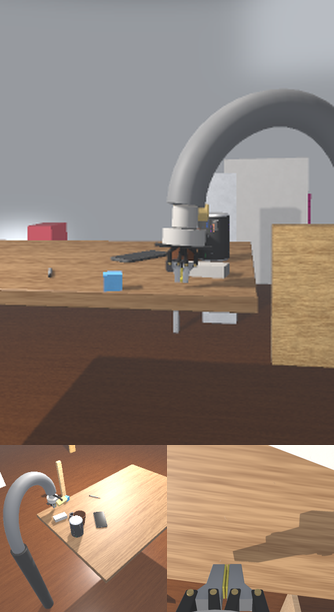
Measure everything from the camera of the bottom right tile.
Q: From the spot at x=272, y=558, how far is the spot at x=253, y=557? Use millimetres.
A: 16 mm
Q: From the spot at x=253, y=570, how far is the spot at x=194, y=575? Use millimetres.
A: 57 mm
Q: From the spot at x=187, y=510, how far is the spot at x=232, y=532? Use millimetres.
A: 38 mm
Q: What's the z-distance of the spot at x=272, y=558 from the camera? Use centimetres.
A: 15.3 cm
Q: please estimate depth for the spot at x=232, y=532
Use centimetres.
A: 13.9 cm
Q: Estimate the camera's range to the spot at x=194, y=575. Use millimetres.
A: 167 mm
